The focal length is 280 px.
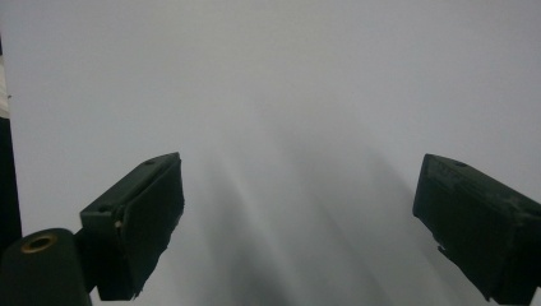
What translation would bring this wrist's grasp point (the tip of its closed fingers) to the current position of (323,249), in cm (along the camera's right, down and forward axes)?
(1.6, 3.8, 1.6)

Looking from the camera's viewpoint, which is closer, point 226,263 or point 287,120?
point 226,263

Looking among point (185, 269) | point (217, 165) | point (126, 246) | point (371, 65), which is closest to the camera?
point (126, 246)

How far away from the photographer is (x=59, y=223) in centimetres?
13.7

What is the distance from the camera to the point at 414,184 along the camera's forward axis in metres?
0.144

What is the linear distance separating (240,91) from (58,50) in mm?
144

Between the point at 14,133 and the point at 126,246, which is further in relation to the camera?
the point at 14,133

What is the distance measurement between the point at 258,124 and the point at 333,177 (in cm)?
5.4

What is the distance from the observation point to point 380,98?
17.2 centimetres

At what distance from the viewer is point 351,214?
0.136 m

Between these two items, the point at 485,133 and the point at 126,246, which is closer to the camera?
the point at 126,246

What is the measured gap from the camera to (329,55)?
0.632 feet

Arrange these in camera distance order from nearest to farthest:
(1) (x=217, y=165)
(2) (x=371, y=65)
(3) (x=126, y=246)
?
(3) (x=126, y=246), (1) (x=217, y=165), (2) (x=371, y=65)

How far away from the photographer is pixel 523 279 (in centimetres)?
6.1

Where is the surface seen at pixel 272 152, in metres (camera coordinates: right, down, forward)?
(0.001, 0.000, 0.155)

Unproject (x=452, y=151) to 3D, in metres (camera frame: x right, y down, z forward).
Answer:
(0.101, -0.001, 0.153)

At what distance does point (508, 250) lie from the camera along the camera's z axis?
0.198 ft

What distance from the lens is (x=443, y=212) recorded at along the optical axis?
80mm

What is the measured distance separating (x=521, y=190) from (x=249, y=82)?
0.161 metres

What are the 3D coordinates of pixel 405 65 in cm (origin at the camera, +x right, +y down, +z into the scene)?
(9.1, -5.9, 18.6)

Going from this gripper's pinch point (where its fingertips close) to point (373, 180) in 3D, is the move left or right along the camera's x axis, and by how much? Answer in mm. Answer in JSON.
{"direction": "right", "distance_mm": 45}

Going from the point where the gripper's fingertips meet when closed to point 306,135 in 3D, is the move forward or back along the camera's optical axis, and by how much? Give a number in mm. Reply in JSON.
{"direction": "forward", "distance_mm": 48}

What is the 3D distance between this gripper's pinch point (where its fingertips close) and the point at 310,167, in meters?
0.040

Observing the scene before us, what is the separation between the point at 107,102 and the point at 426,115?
19.8cm

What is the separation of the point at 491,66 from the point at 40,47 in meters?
0.320

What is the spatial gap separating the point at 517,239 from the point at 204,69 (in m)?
0.179

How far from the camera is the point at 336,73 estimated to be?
184mm
